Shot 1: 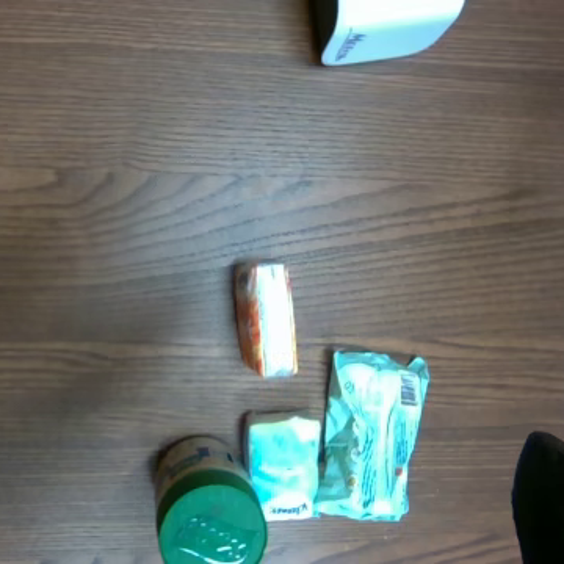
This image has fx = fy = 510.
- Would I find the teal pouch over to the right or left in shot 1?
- right
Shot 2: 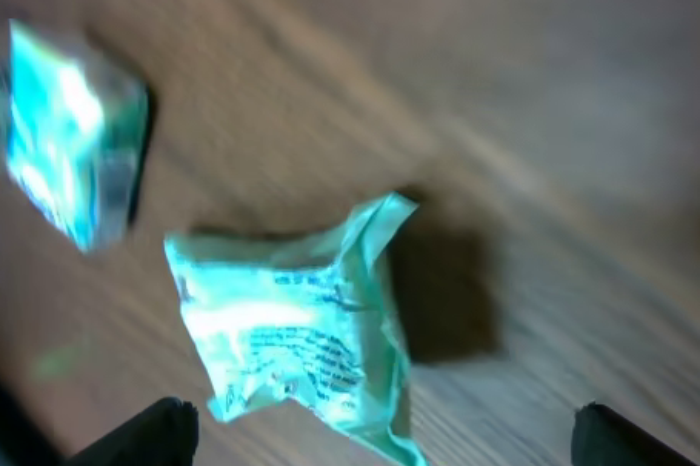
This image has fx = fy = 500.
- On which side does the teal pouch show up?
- left
